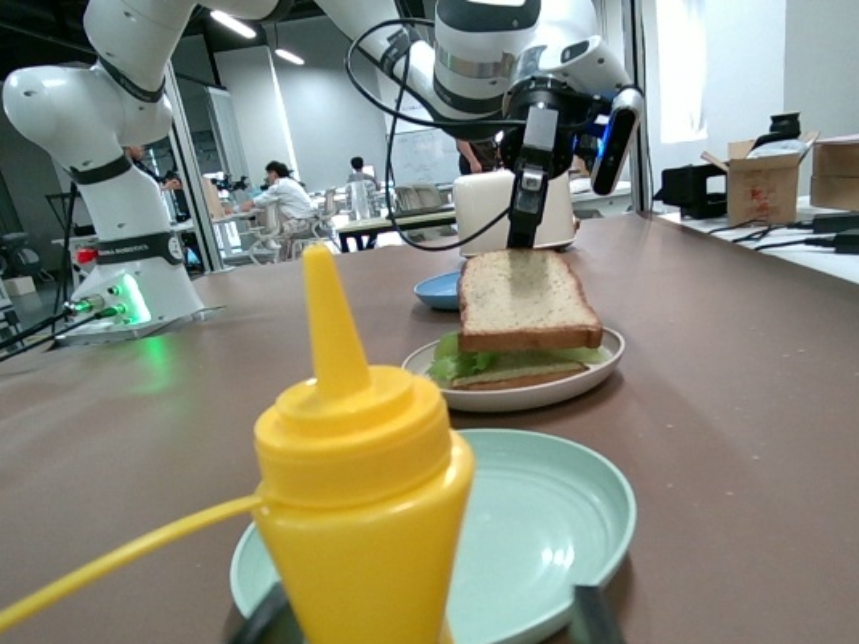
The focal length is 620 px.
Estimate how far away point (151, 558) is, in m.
0.357
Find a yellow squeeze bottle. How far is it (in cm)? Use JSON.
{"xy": [366, 464], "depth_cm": 10.9}
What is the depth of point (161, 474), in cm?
46.6
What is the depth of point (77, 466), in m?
0.502
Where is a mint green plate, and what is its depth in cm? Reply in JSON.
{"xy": [551, 508], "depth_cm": 33.9}
